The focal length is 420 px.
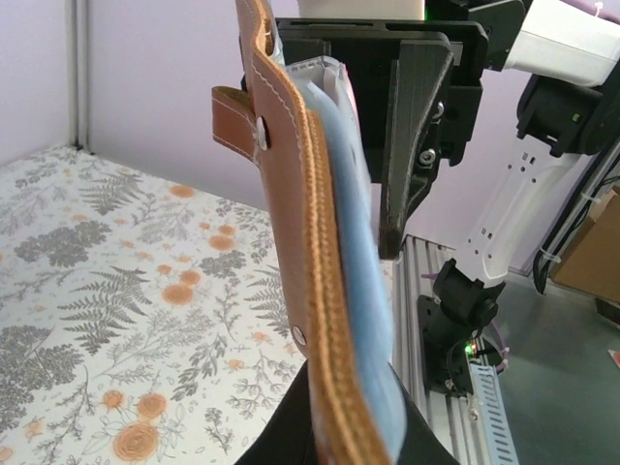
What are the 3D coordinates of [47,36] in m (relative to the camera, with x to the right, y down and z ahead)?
(-0.449, -0.337, 0.748)

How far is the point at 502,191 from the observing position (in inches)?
19.87

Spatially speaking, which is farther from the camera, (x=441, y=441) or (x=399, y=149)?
(x=441, y=441)

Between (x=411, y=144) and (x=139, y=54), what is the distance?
831 millimetres

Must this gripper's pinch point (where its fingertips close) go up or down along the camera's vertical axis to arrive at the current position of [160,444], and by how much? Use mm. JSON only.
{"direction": "down", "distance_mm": 175}

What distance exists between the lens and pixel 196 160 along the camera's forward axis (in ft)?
2.956

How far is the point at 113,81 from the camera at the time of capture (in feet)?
2.783

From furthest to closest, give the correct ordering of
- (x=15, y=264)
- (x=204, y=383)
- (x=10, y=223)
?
1. (x=10, y=223)
2. (x=15, y=264)
3. (x=204, y=383)

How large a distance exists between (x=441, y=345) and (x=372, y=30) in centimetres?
54.3

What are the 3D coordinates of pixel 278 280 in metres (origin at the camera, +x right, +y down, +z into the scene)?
(-0.049, 0.077, 0.681)

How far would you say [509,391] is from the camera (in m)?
0.593

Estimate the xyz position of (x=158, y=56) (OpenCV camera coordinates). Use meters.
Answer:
(-0.285, -0.332, 0.810)

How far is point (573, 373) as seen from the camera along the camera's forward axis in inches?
26.06

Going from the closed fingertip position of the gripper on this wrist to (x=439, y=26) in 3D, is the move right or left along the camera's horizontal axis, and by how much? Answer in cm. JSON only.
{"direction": "right", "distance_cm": 4.3}

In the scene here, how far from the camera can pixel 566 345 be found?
72.0 cm

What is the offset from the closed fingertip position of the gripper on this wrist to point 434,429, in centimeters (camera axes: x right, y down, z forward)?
(14.7, 21.1, 41.6)

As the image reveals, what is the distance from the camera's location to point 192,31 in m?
0.779

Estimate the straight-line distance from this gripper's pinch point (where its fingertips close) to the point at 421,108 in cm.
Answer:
8.9

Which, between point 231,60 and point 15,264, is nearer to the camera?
point 15,264

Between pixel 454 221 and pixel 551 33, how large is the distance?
0.594 m

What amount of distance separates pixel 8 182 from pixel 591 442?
97.0cm

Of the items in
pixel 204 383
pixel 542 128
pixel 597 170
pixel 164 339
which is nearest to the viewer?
pixel 542 128

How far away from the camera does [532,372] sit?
640mm

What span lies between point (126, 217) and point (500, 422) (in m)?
0.647

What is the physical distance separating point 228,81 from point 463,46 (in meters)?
0.714

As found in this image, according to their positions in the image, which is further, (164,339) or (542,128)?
(164,339)

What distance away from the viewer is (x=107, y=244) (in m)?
0.649
